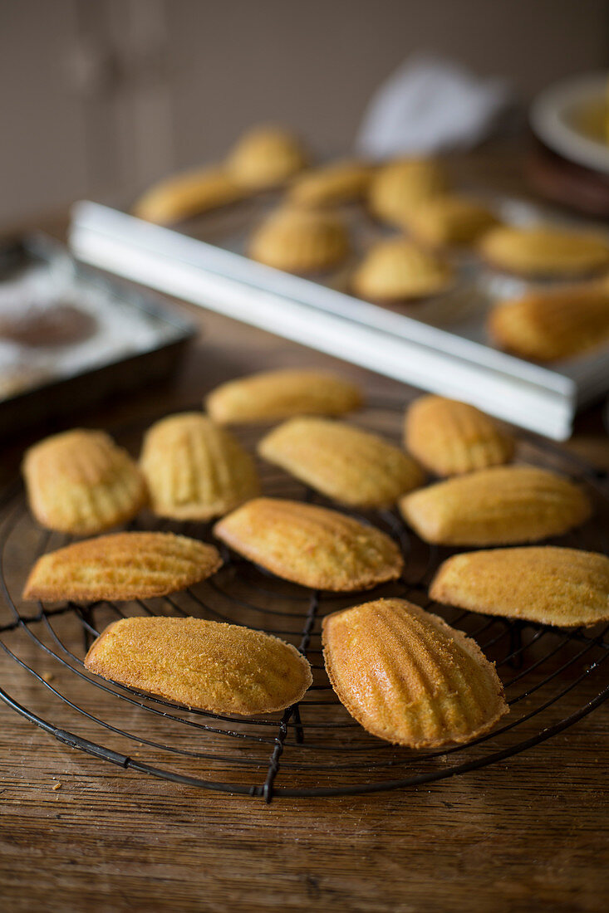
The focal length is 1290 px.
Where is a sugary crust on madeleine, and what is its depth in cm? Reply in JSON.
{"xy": [201, 665], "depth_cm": 43.3}
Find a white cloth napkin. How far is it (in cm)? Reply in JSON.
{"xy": [430, 109], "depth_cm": 87.8}
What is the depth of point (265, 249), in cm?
65.7
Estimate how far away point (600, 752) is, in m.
0.438
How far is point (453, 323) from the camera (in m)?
0.606
